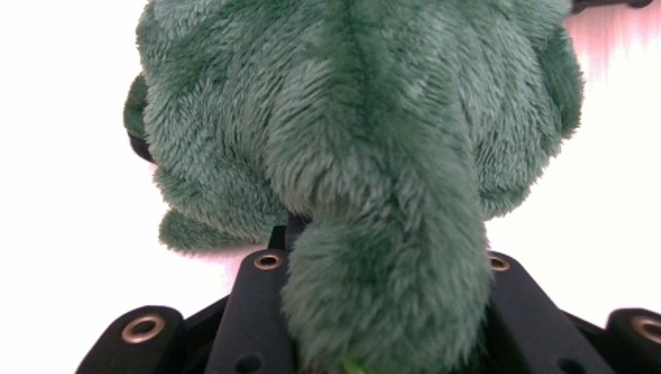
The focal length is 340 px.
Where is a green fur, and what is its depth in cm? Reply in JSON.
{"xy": [374, 194], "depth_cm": 6.6}
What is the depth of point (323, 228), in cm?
7.1
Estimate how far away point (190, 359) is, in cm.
6.8
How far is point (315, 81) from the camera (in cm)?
7.4
